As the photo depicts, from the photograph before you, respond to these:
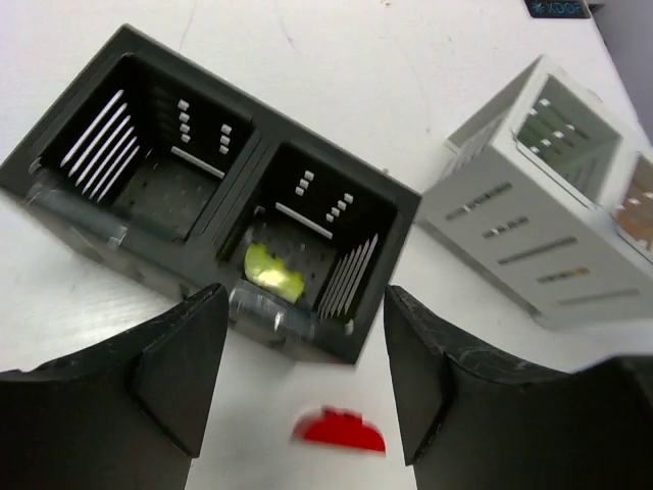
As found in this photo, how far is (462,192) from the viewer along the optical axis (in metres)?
0.310

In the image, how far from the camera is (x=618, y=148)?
29.4cm

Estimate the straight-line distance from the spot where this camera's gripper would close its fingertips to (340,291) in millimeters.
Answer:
107

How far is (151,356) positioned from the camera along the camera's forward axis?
0.273 feet

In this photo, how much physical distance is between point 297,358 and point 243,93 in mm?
189

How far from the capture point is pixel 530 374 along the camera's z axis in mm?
67

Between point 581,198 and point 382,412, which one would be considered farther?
point 382,412

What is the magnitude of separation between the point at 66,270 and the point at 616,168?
0.406 m

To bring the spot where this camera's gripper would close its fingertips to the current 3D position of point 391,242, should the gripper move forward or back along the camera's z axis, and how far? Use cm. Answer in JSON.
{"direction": "forward", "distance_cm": 7.1}

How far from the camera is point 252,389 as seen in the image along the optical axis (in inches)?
11.98

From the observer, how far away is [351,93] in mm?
400

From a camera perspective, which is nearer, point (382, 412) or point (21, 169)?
point (21, 169)

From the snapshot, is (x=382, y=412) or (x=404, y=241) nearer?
(x=404, y=241)

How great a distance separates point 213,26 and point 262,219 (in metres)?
0.204

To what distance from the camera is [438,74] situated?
439 millimetres

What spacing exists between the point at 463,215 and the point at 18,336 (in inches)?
13.45

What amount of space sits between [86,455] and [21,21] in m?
0.399

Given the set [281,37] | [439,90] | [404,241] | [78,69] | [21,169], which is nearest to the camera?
[21,169]

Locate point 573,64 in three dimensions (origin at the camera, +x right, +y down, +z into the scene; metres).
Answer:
(0.329, -0.237, 0.510)

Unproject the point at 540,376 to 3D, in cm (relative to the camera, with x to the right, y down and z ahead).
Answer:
(3.6, 2.1, 6.4)

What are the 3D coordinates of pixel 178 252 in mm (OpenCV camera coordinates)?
(-66, 2, 188)

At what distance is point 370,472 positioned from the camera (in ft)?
1.027

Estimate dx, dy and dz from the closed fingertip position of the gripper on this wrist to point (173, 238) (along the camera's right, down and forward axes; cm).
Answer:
(-6.3, -2.2, 3.9)

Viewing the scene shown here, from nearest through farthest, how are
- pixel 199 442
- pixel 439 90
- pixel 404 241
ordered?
pixel 199 442 → pixel 404 241 → pixel 439 90

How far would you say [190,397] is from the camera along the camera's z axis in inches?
4.23

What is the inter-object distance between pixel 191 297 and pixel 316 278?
19.3cm

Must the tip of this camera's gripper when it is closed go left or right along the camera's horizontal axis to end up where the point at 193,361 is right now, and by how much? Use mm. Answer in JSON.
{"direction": "left", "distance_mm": 29}
